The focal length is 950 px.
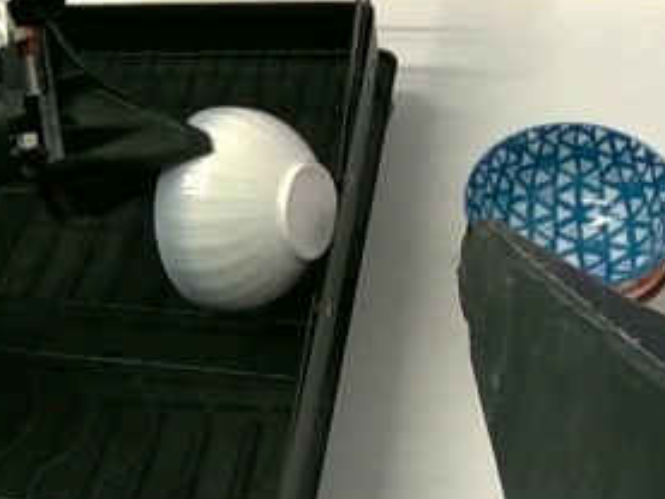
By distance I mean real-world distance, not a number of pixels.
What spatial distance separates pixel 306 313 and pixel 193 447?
10.5 cm

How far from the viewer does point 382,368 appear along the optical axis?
60.1cm

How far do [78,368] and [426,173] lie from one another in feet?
0.91

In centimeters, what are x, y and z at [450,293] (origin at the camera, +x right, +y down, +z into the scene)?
(7.3, 2.7, 62.9)

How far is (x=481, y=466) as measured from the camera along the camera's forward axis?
21.93 inches

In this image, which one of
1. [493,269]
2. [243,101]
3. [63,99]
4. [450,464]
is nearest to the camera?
[493,269]

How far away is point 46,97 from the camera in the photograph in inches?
18.88

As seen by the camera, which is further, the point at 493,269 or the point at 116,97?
the point at 116,97

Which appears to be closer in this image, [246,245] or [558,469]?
[558,469]

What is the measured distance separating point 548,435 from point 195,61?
2.171 ft

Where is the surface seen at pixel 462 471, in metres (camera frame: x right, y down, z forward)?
(0.070, 0.121, 0.557)

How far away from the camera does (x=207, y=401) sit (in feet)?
1.87

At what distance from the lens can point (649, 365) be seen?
9.3cm

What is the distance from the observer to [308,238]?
0.53 m

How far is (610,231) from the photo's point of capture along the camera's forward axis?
23.26 inches

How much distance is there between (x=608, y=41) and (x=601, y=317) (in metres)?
0.70

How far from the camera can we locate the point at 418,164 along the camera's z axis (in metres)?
0.70

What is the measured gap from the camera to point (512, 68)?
750 mm

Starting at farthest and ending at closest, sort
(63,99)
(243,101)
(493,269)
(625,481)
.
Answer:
(243,101) > (63,99) > (493,269) > (625,481)

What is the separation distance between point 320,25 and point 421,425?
30.2cm

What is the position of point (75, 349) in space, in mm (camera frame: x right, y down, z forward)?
(-164, 63, 601)

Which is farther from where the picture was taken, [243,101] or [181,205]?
[243,101]

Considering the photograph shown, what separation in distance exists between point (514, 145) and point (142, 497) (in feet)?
0.98
